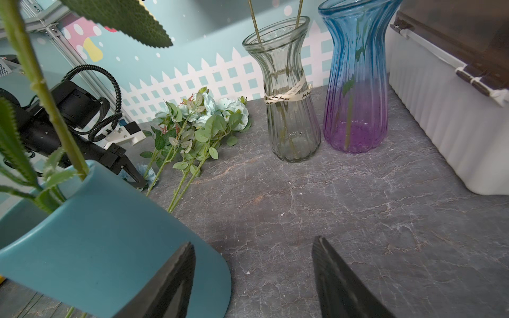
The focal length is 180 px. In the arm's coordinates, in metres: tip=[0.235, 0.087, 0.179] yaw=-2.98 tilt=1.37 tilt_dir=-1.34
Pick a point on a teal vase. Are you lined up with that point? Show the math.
Teal vase: at (110, 234)
Where the gripper would land, going straight down: below the image
Offset right in the image: about -0.093 m
Offset up in the image: about 0.017 m
Image right, in the arm's axes = (cos(yaw), sin(yaw)) = (cos(-2.98), sin(-2.98)) = (-0.987, -0.161)
Image up, in the arm's axes = (-sin(yaw), cos(yaw)) = (0.161, -0.987)
Move = offset right * image right + offset up * image up = -0.093 * (-0.987, -0.161) + 0.017 * (0.161, -0.987) = (0.095, -0.002) m
Target = tip + move = (0.235, 0.087) + (0.095, -0.002) = (0.330, 0.085) m
Length of the move = sqrt(0.095^2 + (-0.002)^2) = 0.095 m
Lined up (within 0.02 m)? 0.095 >= 0.02, so no
